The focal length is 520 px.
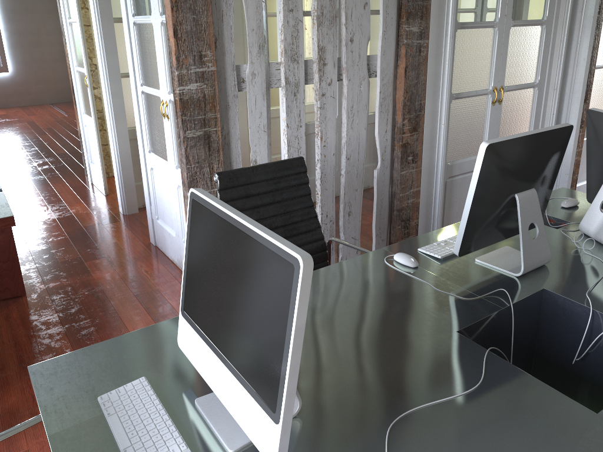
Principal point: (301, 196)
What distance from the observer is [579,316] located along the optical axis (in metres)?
1.63

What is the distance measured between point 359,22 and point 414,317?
163 centimetres

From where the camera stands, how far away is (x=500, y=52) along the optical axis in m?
3.30

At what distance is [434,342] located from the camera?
1.44 meters

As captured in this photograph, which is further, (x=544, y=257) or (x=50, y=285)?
(x=50, y=285)

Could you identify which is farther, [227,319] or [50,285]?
[50,285]

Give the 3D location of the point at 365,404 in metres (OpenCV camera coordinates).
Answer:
(0.15, 0.49, 1.22)

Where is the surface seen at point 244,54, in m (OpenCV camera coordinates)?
(-0.54, -1.34, 4.89)

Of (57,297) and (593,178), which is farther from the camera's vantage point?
(57,297)

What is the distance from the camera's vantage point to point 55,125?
8506mm

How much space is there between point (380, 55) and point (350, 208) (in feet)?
2.75

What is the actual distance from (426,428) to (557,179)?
3.28 meters

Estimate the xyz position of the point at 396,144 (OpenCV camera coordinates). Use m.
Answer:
(0.54, -0.30, 2.98)

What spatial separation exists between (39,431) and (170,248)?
1.58 meters

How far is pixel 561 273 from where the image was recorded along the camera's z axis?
71.0 inches

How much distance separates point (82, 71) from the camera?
479 cm

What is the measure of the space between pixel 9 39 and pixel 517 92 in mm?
9927

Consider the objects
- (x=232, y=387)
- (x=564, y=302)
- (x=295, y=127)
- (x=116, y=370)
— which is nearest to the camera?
(x=232, y=387)

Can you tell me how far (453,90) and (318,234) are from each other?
4.81ft

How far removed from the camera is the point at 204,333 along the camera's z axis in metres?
1.20

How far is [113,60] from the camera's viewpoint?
4126mm

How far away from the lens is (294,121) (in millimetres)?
2557

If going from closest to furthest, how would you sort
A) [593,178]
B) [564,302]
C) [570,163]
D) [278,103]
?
[564,302]
[593,178]
[570,163]
[278,103]
